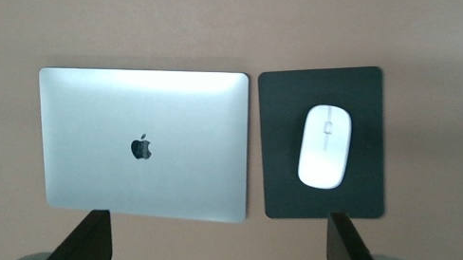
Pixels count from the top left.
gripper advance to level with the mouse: 31.5 cm.
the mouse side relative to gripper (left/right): Right.
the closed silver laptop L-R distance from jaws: 12.7 cm to the left.
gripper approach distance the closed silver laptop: 35.5 cm.
